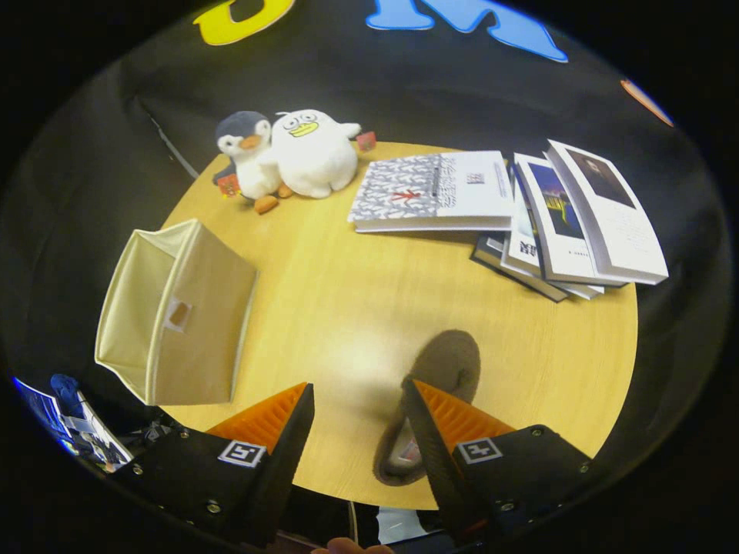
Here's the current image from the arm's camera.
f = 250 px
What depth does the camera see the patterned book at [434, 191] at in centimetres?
Around 33.6 cm
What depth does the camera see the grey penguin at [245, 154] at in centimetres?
Around 35.5 cm
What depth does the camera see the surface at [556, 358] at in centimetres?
Around 27.2 cm
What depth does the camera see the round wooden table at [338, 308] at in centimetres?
Around 36.0 cm
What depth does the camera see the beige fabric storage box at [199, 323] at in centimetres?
Around 26.9 cm
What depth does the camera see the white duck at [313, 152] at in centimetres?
Around 36.2 cm
